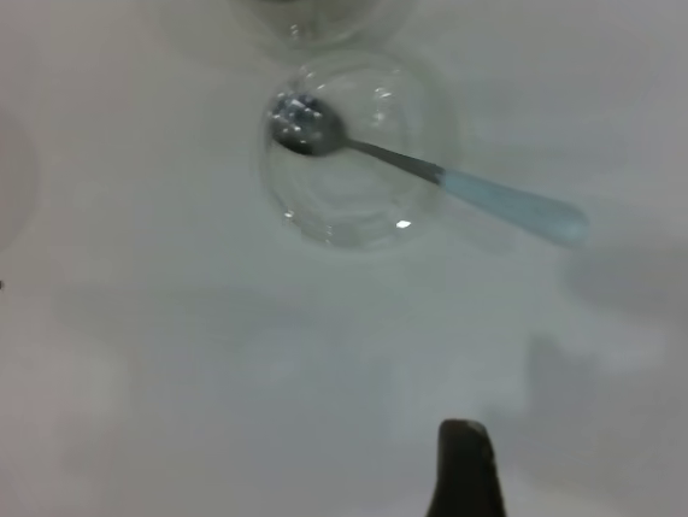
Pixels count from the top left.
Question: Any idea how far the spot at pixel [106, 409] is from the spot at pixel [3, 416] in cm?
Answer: 5.6 cm

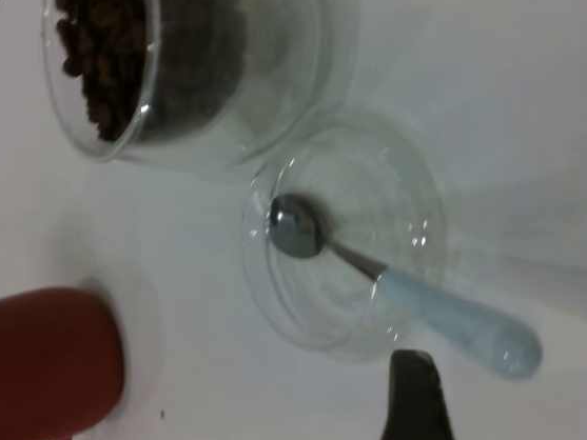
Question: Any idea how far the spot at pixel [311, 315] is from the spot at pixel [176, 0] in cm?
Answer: 13.3 cm

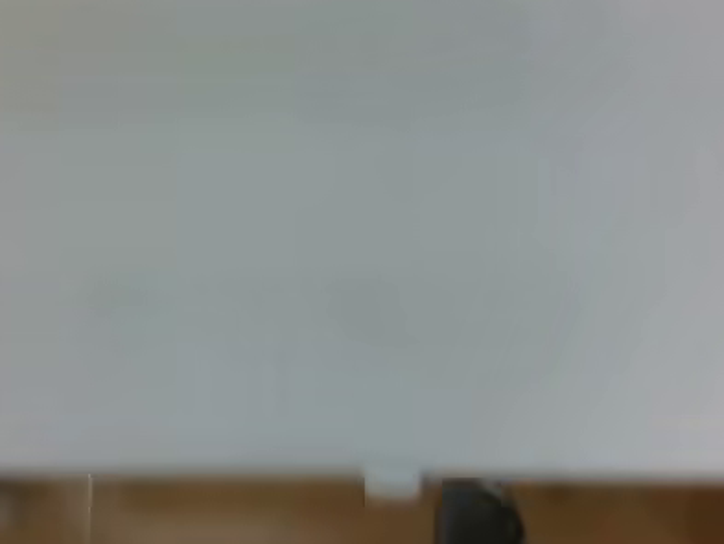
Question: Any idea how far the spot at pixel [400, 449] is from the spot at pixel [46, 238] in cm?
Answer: 15.8 cm

